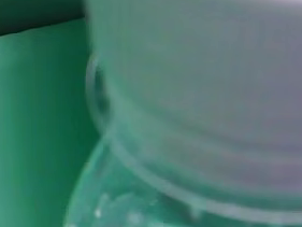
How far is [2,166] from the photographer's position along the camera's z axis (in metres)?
0.51

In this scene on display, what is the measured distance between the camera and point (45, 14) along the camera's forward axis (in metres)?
0.65

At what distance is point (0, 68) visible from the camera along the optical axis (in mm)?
612

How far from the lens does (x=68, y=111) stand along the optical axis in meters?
0.55

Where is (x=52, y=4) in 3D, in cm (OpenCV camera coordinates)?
(-11.4, -12.6, 63.8)

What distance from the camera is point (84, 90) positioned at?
0.57 metres

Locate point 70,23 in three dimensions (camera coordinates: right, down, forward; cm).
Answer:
(-9.6, -10.9, 65.8)

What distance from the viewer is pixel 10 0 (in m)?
0.62

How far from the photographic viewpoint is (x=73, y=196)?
47.1 cm

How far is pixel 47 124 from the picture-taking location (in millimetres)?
539

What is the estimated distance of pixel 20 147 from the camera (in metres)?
0.52

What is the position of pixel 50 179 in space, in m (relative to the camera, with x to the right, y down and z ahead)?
(-0.089, 0.059, 0.488)
